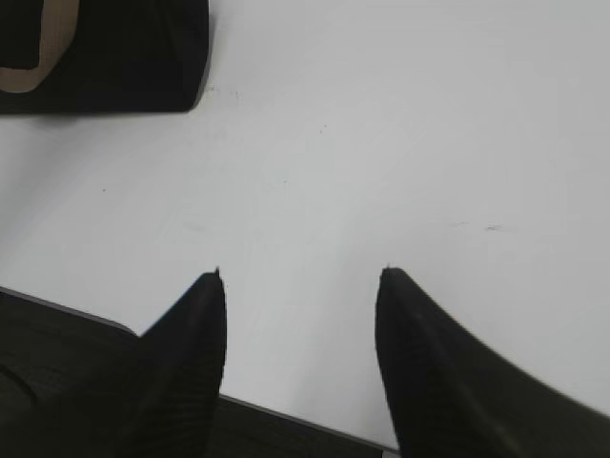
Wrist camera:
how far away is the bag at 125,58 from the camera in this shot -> Around 39 centimeters
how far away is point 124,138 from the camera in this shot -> Around 42 centimeters
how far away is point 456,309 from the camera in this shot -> Around 34 centimeters
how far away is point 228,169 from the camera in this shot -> Around 40 centimeters
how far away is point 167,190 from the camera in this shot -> Around 39 centimeters
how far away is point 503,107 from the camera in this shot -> Around 44 centimeters
